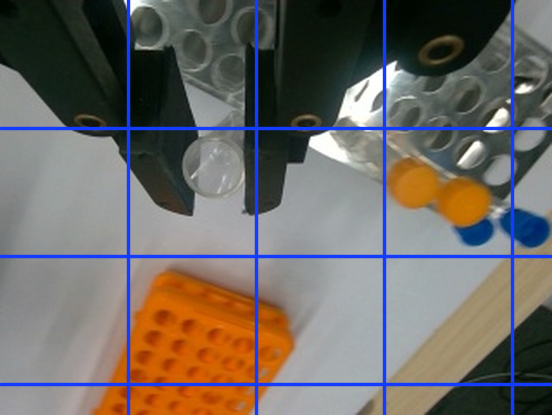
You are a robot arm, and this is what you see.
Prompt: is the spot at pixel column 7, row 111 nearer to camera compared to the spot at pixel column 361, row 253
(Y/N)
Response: Y

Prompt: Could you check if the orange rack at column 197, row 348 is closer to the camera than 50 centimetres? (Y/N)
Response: Y

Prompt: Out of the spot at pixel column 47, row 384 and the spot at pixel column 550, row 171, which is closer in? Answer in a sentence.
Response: The spot at pixel column 550, row 171 is nearer.

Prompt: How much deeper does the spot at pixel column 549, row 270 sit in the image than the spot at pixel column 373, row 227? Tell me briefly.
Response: Looks like 6.3 centimetres.

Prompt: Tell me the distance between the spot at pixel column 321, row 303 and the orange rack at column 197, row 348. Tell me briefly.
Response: ~12.0 centimetres

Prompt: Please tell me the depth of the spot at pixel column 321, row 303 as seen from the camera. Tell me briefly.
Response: 34.9 centimetres or so.

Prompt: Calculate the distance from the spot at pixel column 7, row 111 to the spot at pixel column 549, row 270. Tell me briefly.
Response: Roughly 49.7 centimetres in a straight line.

